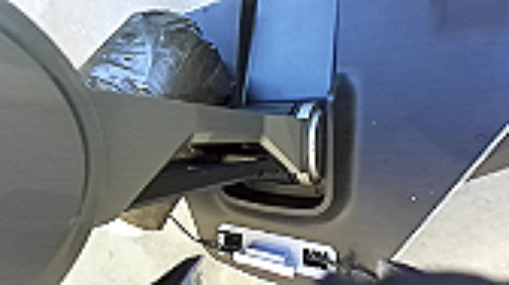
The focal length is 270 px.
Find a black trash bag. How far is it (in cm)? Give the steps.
Pixel: (156, 62)
Edges: (100, 48), (221, 62)
Size in the image = sqrt((221 - 100)^2 + (62 - 48)^2) = 122 px
Actual size ≈ 16.6 cm
Distance = focal length * actual size / size in the image = 270 * 16.6 / 122 = 36.7 cm
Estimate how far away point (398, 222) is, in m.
0.374
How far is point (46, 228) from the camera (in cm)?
12.0
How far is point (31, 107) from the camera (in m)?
0.111
